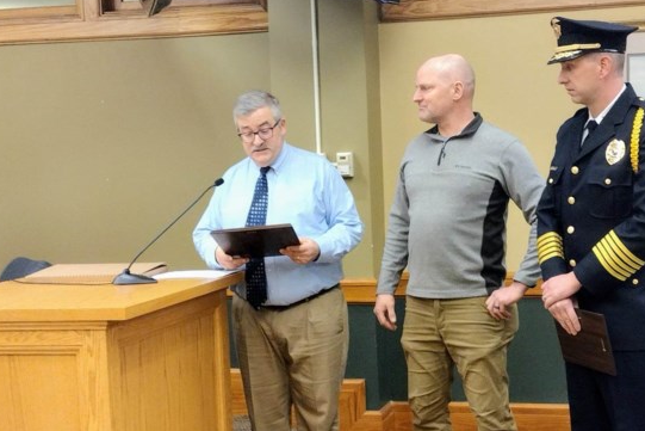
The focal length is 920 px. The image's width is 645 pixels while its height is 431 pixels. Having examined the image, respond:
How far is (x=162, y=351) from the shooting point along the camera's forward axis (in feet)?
9.25

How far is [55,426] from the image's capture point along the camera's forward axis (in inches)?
99.2

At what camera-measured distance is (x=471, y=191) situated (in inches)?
118

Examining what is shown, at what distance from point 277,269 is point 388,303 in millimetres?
413

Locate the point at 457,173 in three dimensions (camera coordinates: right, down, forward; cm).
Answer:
(45, -14, 302)

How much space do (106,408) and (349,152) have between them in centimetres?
205

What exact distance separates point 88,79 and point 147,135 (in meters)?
0.41

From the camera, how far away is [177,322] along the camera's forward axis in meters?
2.91

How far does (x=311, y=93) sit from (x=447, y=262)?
1.52 meters

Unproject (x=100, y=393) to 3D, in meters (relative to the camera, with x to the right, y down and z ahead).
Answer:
(-0.59, 0.47, 2.49)

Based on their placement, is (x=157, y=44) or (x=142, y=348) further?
(x=157, y=44)

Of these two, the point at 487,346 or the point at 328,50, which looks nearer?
the point at 487,346

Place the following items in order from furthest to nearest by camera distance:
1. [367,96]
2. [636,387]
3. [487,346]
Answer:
[367,96]
[487,346]
[636,387]

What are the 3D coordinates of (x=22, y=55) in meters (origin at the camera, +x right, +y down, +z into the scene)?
(-1.53, -0.81, 4.89)

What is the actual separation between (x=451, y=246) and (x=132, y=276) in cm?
102

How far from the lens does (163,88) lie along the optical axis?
471cm

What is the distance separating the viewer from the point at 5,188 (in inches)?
195

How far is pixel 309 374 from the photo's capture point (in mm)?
3327

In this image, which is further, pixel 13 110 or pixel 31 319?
pixel 13 110

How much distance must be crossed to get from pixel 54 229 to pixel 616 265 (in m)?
3.32

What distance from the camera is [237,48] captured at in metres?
4.61

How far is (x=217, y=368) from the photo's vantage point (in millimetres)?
3186

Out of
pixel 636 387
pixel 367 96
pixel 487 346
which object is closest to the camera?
pixel 636 387
